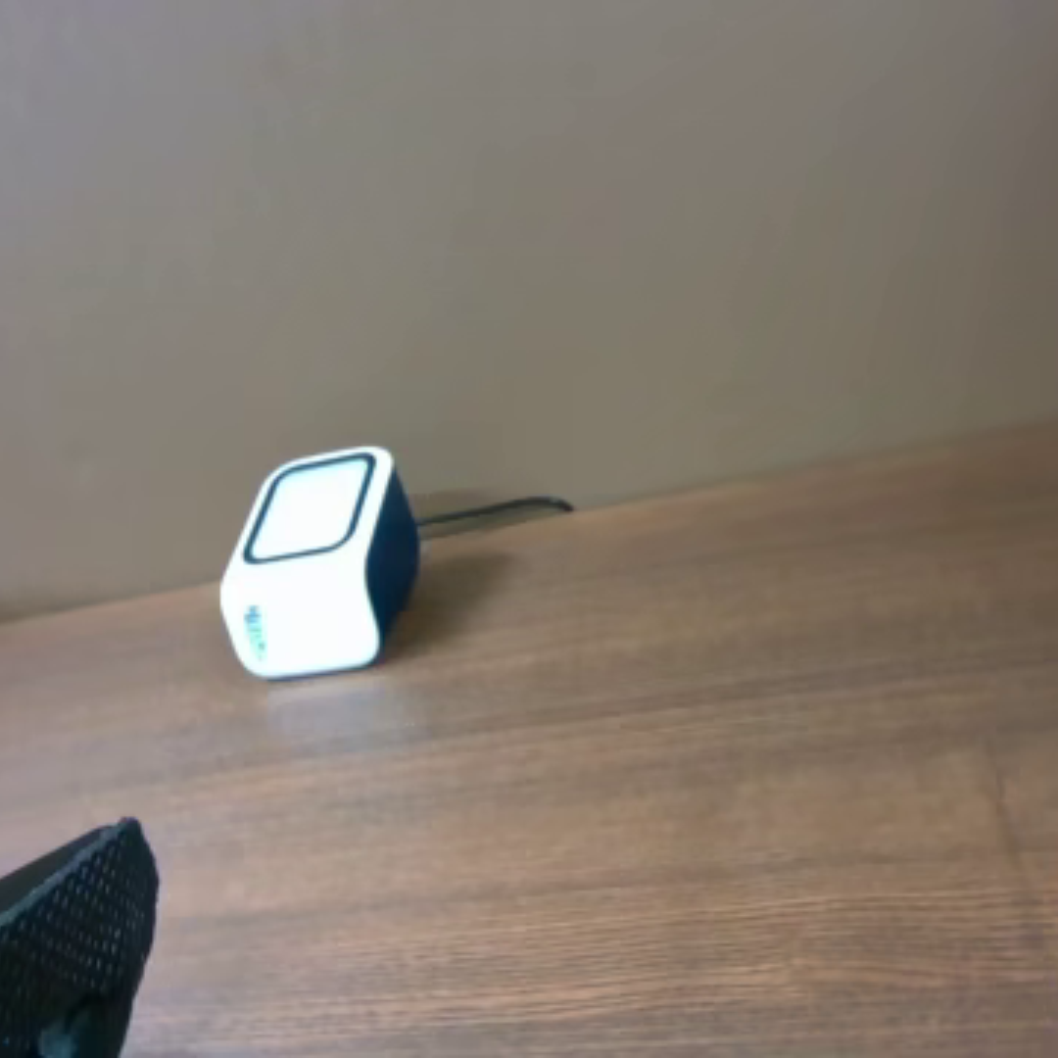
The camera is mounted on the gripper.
**Question:** What's the white barcode scanner's width, in millimeters?
**Answer:** about 115 mm

